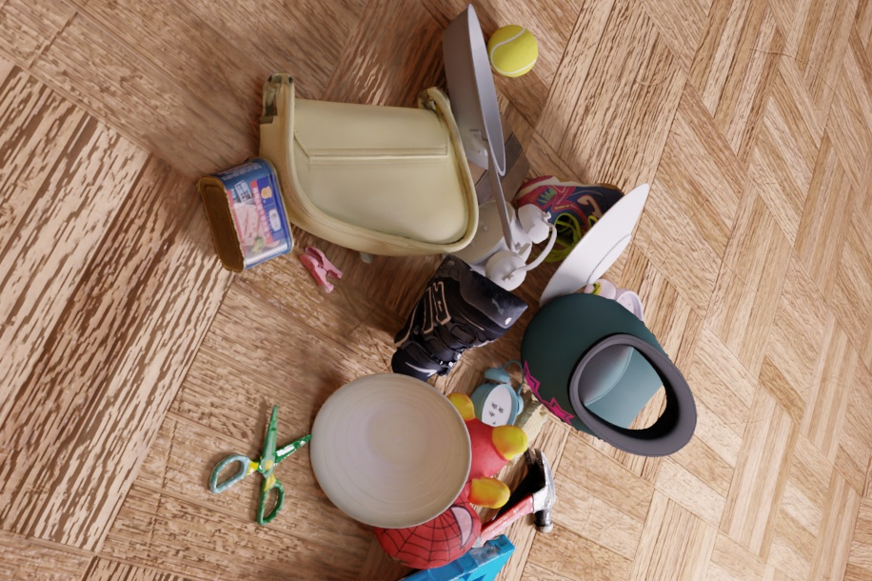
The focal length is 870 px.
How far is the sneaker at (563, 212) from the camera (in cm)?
124.7
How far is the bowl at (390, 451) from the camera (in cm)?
96.7
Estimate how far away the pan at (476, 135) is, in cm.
97.0
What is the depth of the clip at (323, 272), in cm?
93.3
